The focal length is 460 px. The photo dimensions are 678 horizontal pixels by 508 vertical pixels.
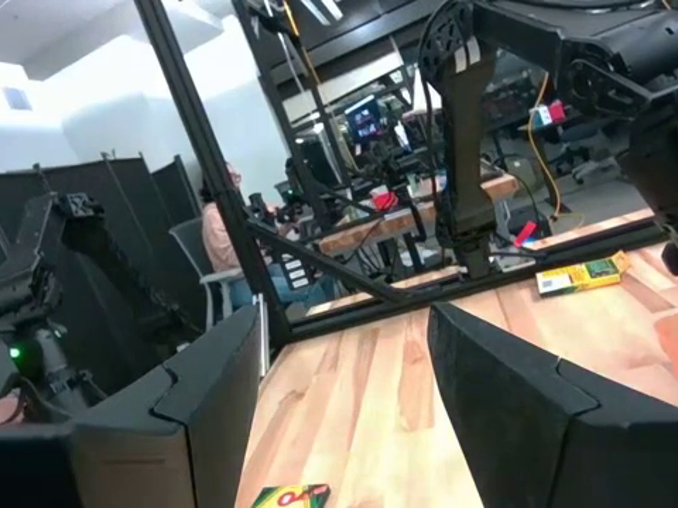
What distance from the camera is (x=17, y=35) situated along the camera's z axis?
10.706 feet

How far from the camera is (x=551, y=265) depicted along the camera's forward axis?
713 millimetres

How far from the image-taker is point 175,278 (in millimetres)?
3370

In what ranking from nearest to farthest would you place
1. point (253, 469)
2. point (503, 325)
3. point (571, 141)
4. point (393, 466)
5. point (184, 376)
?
point (184, 376)
point (393, 466)
point (253, 469)
point (503, 325)
point (571, 141)

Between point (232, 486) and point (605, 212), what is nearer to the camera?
point (232, 486)

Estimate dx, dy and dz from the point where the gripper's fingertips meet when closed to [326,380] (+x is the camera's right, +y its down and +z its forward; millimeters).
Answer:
(-21, 154, 522)

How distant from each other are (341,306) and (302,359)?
15.8 centimetres

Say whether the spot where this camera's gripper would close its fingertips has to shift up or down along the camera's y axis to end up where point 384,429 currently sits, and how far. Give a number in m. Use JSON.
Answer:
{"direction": "down", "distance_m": 0.163}

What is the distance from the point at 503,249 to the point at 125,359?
2.735 metres

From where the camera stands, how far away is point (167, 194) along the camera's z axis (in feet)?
11.797

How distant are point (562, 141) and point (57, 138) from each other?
164.33 inches

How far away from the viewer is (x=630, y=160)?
0.317 m

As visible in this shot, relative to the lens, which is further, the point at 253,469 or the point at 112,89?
the point at 112,89

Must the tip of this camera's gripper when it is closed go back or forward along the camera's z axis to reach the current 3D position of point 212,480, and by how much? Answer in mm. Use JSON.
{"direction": "back", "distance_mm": 38}

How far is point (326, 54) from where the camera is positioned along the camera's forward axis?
421.6 cm

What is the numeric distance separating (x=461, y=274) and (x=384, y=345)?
0.608ft

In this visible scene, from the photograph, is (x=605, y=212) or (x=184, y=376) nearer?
(x=184, y=376)

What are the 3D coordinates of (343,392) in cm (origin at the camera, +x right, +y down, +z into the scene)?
(0.6, 17.5, 58.1)

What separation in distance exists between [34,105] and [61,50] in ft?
1.640

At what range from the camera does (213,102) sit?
333.7cm

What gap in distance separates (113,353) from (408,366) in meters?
2.701

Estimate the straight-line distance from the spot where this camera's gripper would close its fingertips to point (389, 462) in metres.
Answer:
0.366

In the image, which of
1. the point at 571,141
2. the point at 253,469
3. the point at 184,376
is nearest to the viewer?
the point at 184,376

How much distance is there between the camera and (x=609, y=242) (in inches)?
27.94

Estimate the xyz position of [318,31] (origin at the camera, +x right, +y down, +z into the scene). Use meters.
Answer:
(-0.191, -2.033, 4.194)

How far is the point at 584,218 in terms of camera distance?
325.2 centimetres

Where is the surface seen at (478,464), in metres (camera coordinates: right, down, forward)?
(0.028, 0.042, 0.094)
